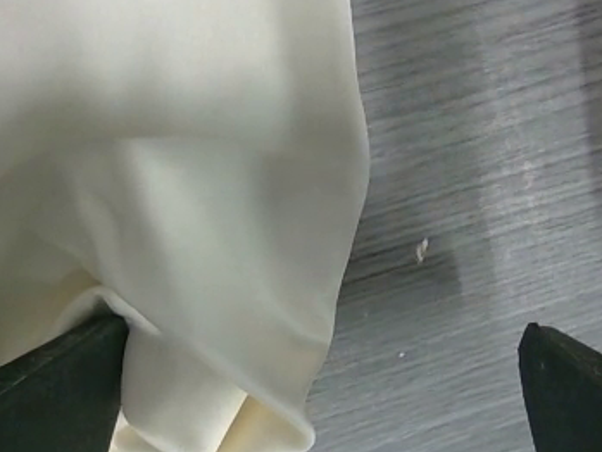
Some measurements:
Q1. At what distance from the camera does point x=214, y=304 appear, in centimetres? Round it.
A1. 14 centimetres

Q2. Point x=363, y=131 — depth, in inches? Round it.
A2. 6 inches

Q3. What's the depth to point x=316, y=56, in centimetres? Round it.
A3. 14 centimetres

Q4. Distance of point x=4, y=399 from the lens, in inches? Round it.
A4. 4 inches

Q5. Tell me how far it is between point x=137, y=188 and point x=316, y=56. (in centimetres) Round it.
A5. 4 centimetres

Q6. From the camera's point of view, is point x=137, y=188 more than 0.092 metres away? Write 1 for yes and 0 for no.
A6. 1

